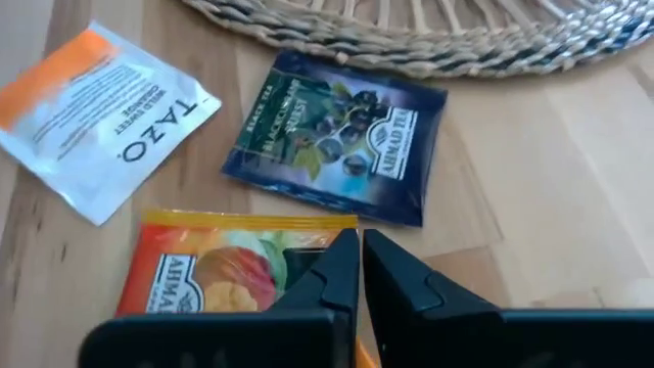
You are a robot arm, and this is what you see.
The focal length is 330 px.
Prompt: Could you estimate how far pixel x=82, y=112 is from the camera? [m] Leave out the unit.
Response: 0.133

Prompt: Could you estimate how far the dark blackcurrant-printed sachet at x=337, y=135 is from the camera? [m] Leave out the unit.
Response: 0.131

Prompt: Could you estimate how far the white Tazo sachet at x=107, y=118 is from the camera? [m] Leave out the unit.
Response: 0.133

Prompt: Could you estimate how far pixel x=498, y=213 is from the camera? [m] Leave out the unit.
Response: 0.122

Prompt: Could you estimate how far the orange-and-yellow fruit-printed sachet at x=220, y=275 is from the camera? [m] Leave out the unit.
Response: 0.109

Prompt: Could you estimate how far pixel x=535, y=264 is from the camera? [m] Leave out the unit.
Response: 0.114

